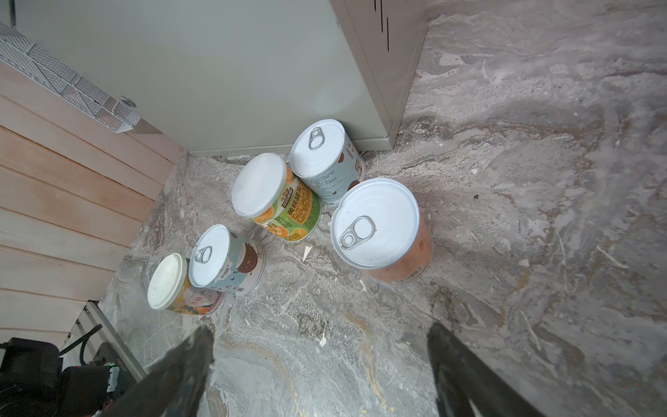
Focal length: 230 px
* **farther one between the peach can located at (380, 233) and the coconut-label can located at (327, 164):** coconut-label can
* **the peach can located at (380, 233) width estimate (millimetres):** 91
